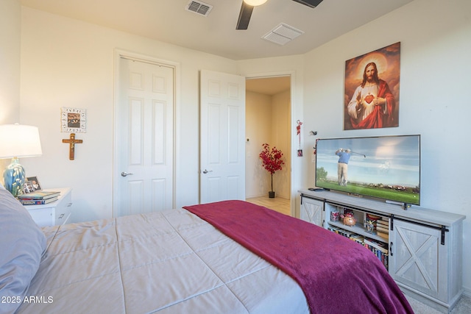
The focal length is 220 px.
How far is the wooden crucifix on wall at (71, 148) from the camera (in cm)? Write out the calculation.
Endpoints: (64, 138), (73, 160)
Physical size: about 26.4 cm
Size in the image = sqrt((73 - 64)^2 + (160 - 138)^2) = 24 px
Depth = focal length * physical size / size in the image = 220 * 26.4 / 24 = 242.0 cm
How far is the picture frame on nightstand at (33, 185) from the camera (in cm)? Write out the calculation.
Endpoints: (23, 188), (41, 188)
Physical size: about 16.4 cm
Size in the image = 41 - 23 = 18 px
Depth = focal length * physical size / size in the image = 220 * 16.4 / 18 = 200.4 cm
